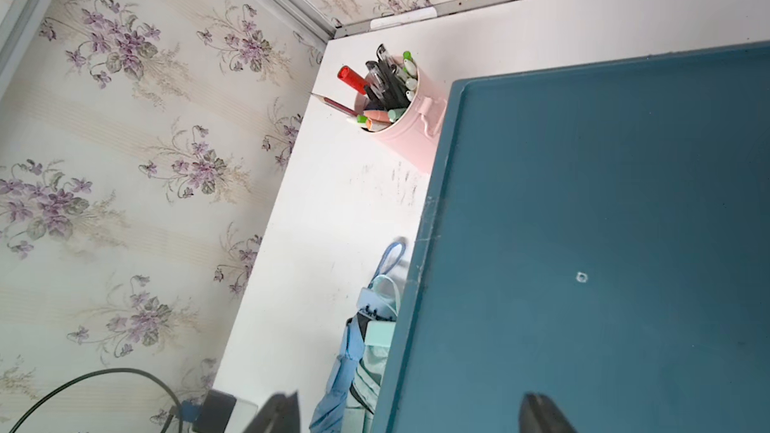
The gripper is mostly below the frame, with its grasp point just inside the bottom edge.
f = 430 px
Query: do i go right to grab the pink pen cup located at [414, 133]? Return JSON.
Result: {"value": true}
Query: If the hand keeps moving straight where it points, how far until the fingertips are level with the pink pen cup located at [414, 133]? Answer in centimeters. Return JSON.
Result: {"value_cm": 39.1}
